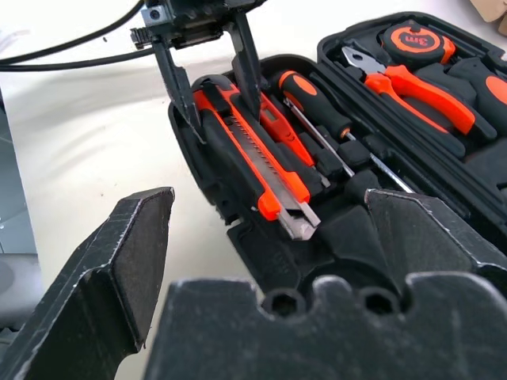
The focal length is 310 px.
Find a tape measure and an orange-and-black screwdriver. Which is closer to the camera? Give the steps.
Tape measure: pixel (412, 36), depth ≈ 29.9 cm
Orange-and-black screwdriver: pixel (317, 98), depth ≈ 25.7 cm
Depths: 25.7 < 29.9
Closer to the camera: orange-and-black screwdriver
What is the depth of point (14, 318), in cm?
32.9
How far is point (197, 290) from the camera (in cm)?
5.2
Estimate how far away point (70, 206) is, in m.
0.240
